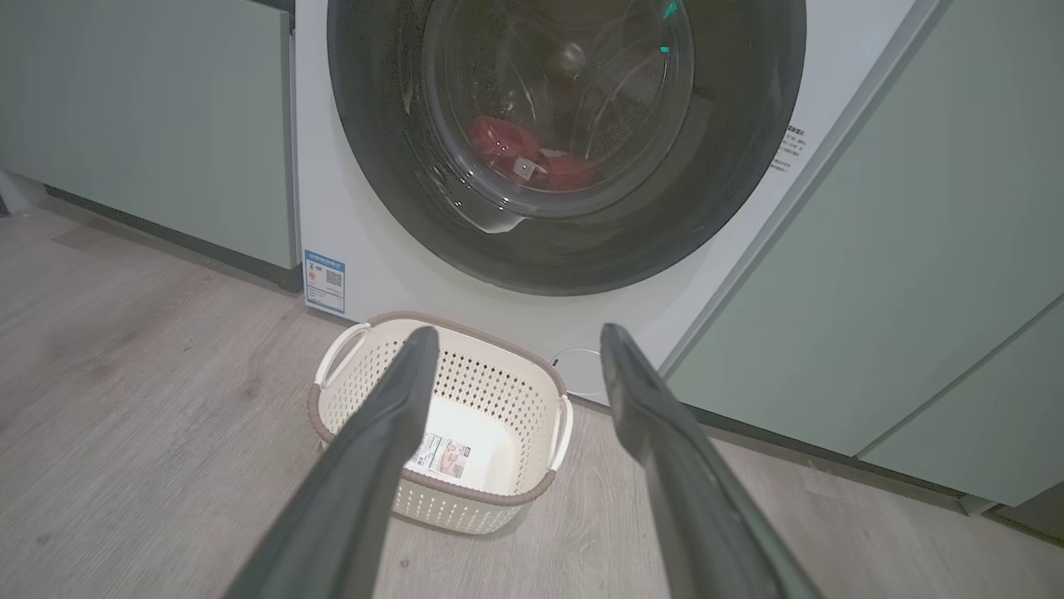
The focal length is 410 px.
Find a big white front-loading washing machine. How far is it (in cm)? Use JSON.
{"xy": [559, 148], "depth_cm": 60.4}
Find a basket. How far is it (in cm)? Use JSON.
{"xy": [482, 467], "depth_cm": 63.0}
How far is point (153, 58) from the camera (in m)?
0.521
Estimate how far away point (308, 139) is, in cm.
54.4
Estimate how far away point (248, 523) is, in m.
0.483
